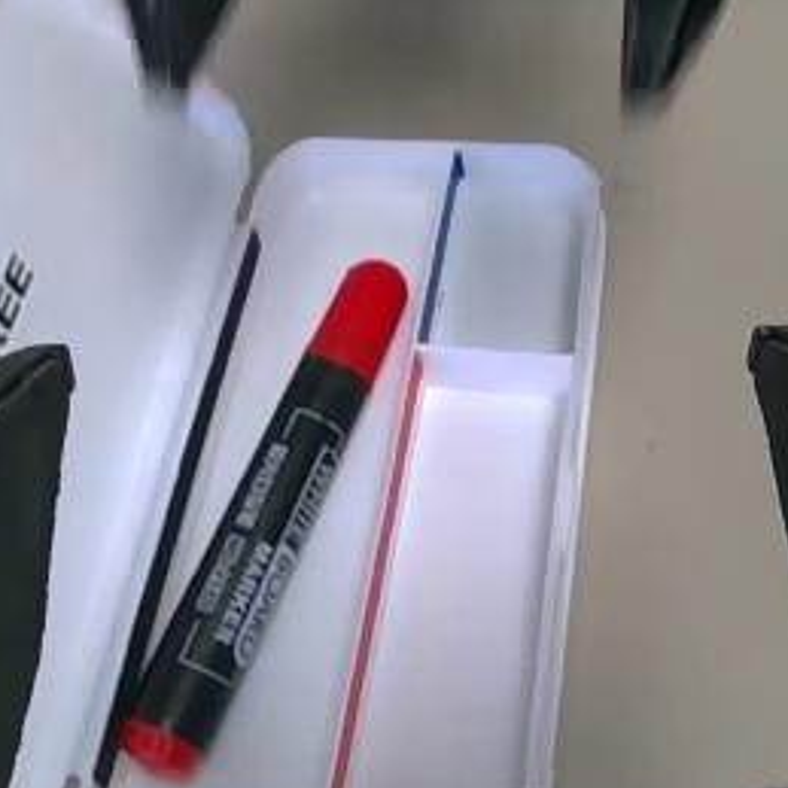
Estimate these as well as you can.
1. Determine the physical width of the red marker at pixel (266, 521). (Unit: m)
0.017 m
2. camera to the red marker at pixel (266, 521) distance pls
(Unit: m)
0.252 m
